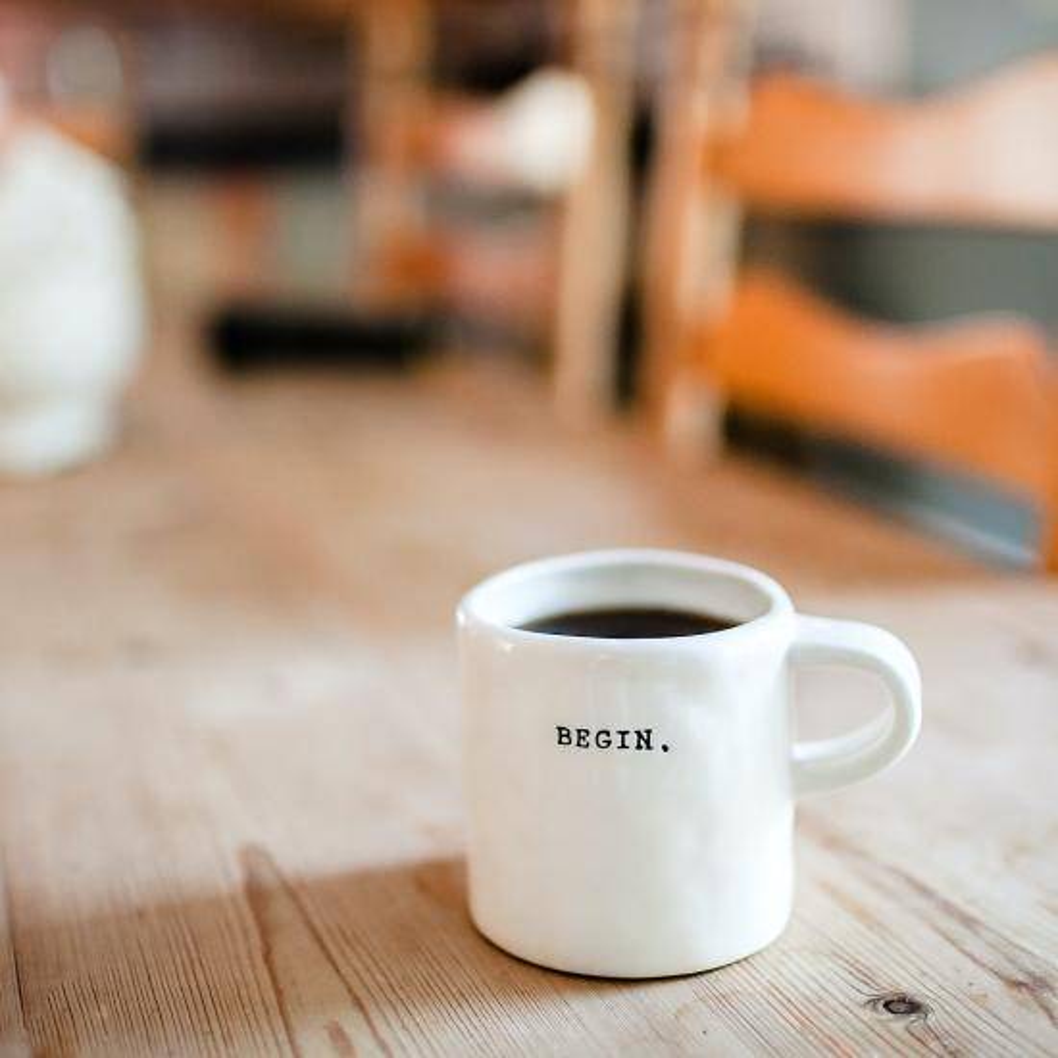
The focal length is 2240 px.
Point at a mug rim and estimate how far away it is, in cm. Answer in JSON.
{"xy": [622, 556], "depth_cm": 61.1}
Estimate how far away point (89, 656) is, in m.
0.830
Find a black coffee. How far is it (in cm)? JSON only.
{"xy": [629, 622], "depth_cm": 59.6}
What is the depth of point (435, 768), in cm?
70.2
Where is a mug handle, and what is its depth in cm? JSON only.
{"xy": [872, 733], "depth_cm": 57.8}
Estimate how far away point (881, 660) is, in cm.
56.1
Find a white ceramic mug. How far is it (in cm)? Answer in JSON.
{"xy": [651, 762], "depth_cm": 54.9}
